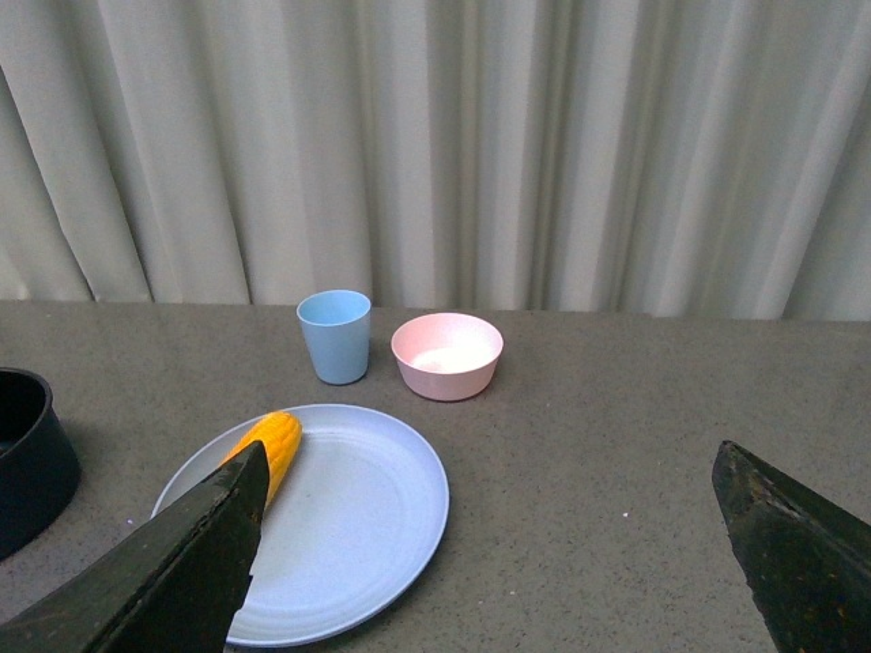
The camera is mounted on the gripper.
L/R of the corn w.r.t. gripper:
left
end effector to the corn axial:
288 millimeters
